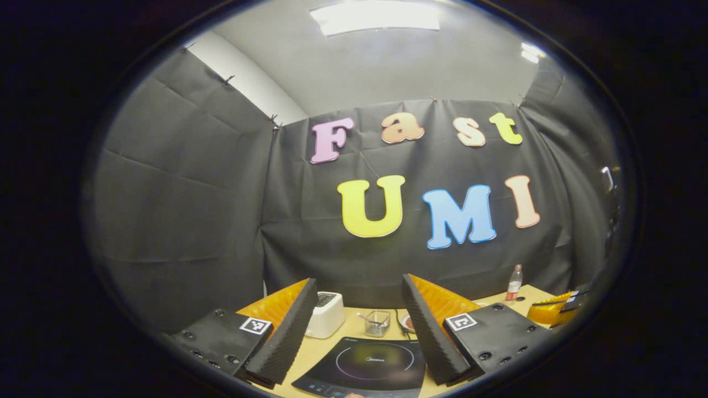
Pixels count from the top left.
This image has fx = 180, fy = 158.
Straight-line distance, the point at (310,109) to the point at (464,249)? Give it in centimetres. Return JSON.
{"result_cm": 309.3}
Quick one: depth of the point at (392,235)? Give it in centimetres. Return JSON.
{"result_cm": 84.3}
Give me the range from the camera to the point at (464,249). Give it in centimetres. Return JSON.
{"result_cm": 72.2}
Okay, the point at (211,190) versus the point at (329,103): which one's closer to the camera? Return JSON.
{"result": "point at (211,190)"}
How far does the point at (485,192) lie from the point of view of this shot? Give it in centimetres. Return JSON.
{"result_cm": 75.7}
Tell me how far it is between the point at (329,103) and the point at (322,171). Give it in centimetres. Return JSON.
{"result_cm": 216.4}
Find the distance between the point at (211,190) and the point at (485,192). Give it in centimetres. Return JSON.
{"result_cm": 142.9}
